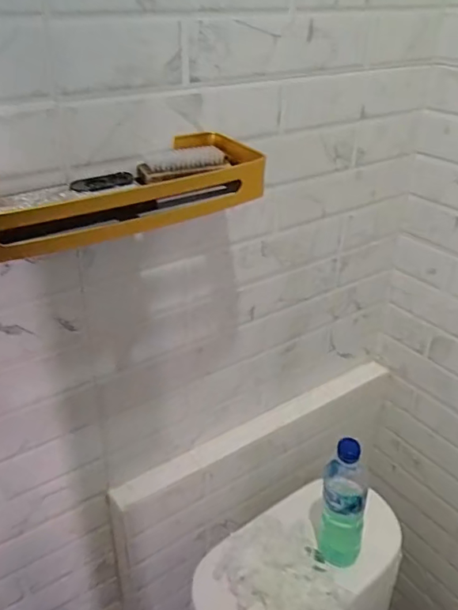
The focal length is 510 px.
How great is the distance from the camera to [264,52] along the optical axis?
1.963ft

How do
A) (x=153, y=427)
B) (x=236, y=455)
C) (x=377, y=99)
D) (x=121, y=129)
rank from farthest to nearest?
(x=236, y=455)
(x=153, y=427)
(x=377, y=99)
(x=121, y=129)

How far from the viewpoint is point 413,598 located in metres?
1.237

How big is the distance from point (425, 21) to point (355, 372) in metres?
0.656

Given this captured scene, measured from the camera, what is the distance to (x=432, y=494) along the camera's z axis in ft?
3.633

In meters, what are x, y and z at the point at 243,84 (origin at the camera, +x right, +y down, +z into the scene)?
(0.018, -0.275, 0.605)

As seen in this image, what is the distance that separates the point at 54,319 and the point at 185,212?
23.3 cm

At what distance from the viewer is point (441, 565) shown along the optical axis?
1141 mm

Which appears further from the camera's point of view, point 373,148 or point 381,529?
point 381,529

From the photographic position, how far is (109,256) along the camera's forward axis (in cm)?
61.5

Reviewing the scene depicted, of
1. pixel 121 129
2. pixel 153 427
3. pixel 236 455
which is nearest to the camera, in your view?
pixel 121 129

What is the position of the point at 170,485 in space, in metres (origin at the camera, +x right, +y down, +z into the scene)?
(-0.095, 0.287, 0.841)

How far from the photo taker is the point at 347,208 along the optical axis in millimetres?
830

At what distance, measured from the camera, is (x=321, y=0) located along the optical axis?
0.612m

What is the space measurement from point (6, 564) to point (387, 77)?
923 millimetres

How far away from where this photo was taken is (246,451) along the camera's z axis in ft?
3.023

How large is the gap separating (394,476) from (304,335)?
47.0 cm

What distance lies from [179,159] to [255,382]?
1.476ft

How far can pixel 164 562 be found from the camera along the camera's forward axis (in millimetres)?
911

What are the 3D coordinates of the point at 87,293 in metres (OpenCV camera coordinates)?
(-0.177, -0.015, 0.628)

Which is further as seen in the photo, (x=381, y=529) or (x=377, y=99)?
(x=381, y=529)

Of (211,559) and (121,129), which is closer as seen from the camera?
(121,129)

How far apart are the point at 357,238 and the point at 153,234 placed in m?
0.407
